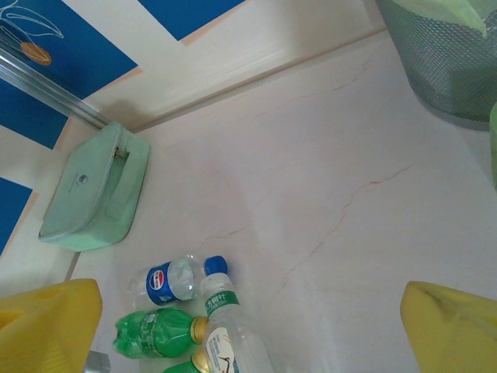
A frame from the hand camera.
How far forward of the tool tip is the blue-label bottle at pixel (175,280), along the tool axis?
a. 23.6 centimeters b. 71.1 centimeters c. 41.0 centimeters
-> a
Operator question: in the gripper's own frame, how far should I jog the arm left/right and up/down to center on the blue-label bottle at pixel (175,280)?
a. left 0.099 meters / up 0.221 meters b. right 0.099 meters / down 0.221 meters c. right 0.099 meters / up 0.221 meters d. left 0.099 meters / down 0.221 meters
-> d
